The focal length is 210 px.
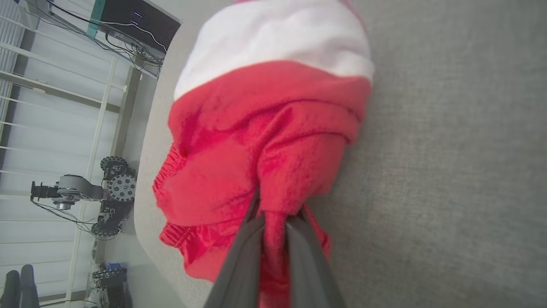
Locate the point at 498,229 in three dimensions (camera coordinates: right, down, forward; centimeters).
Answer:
(7.9, 2.0, 6.9)

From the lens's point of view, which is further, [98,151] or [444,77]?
[98,151]

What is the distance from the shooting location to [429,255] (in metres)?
0.083

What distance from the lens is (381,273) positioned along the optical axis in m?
0.095

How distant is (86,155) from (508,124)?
7.947ft

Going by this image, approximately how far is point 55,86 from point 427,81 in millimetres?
2369

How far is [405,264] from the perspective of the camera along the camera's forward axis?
89 mm

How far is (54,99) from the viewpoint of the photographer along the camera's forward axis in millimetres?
1578

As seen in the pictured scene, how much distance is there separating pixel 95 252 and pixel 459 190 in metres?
2.555

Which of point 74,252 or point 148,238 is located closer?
point 148,238

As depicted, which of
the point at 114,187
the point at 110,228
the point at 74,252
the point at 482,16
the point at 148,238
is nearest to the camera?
the point at 482,16

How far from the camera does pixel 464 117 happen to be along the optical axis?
3.17 inches

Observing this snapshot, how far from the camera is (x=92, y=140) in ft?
5.884

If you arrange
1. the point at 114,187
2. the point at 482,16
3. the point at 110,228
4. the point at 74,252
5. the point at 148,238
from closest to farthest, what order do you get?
the point at 482,16, the point at 148,238, the point at 114,187, the point at 110,228, the point at 74,252

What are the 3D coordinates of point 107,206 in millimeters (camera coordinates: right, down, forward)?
(-1108, 234, 1388)

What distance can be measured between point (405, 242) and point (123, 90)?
7.683 feet

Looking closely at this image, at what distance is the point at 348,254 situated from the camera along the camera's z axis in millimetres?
107

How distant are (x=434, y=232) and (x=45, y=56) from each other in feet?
7.878

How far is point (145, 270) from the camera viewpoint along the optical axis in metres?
1.306

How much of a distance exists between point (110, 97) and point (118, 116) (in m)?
0.165

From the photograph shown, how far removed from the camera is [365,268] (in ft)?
0.331

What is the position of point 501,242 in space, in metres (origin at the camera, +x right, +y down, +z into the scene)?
(0.079, 0.024, 0.069)

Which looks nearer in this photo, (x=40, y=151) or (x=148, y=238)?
(x=148, y=238)
